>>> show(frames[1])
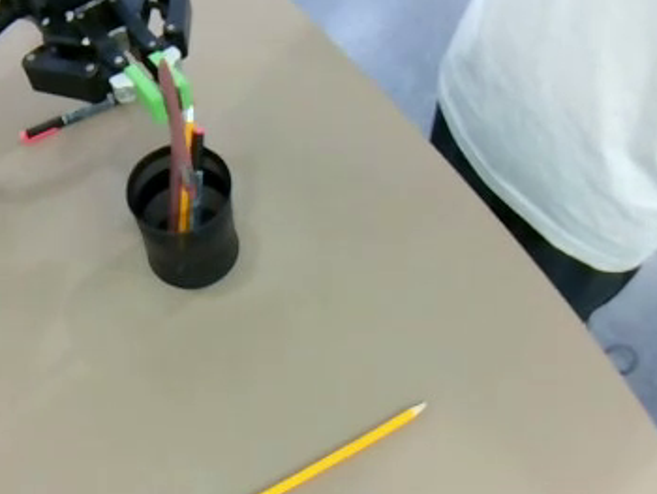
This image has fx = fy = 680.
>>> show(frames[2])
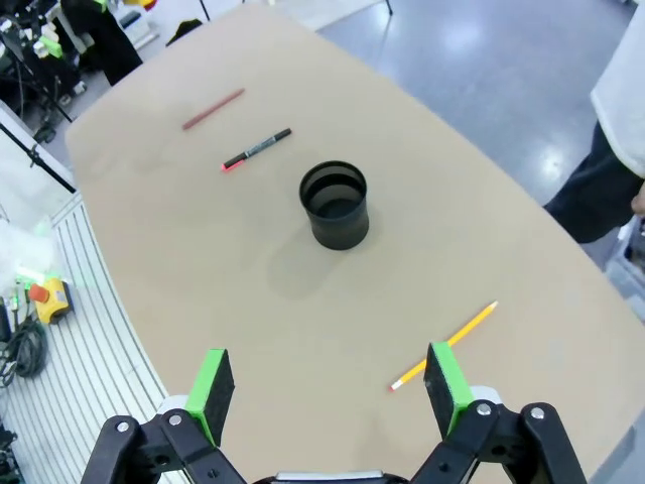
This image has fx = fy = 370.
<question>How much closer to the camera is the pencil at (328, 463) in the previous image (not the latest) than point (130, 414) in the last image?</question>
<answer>0.084m</answer>
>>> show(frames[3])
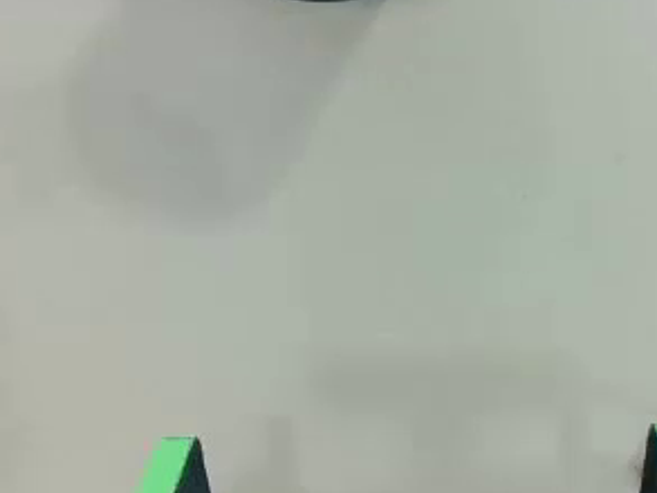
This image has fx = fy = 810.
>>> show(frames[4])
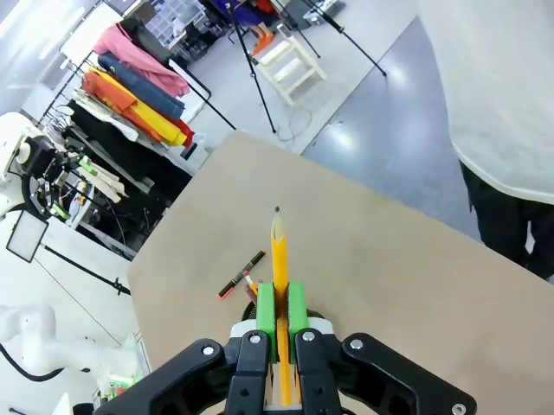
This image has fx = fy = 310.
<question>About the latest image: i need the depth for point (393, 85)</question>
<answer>About 2.049m</answer>
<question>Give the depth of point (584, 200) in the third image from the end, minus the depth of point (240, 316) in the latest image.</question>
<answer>0.241m</answer>
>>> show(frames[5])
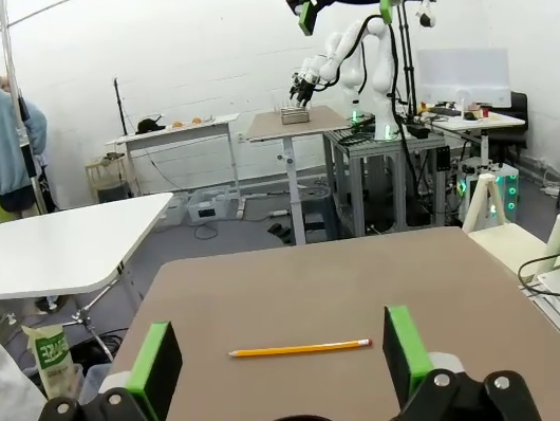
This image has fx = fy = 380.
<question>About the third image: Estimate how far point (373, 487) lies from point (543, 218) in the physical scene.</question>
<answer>About 0.108m</answer>
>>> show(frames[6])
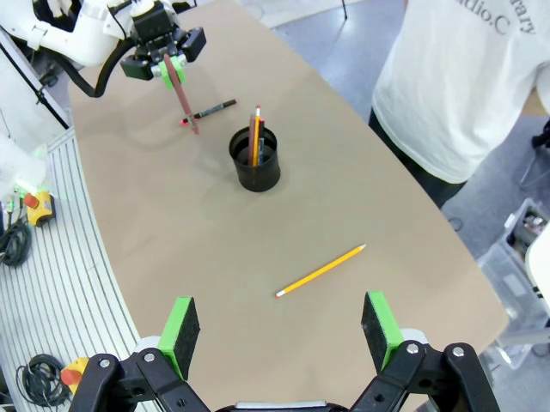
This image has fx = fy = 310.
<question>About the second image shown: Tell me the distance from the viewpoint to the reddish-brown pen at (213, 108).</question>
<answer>About 0.650m</answer>
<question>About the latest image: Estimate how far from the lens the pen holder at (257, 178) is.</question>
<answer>About 0.547m</answer>
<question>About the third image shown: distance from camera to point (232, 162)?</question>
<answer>About 0.271m</answer>
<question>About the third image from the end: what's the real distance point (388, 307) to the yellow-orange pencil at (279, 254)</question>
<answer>About 0.320m</answer>
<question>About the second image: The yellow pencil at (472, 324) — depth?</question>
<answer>About 0.440m</answer>
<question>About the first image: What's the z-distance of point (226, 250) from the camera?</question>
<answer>About 0.559m</answer>
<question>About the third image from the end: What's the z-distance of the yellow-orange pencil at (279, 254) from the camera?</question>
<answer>About 0.138m</answer>
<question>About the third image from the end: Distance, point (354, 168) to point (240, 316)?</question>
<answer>About 1.539m</answer>
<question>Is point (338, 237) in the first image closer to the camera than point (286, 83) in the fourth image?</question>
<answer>Yes</answer>
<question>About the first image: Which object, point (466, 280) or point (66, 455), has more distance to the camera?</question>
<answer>Point (466, 280)</answer>
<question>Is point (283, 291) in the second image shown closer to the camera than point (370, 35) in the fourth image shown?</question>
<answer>Yes</answer>
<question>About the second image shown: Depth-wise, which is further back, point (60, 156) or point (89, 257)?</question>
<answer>Point (60, 156)</answer>
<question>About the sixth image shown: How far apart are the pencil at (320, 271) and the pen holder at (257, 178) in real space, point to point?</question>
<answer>About 0.193m</answer>
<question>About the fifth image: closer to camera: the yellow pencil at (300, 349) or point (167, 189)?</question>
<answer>The yellow pencil at (300, 349)</answer>
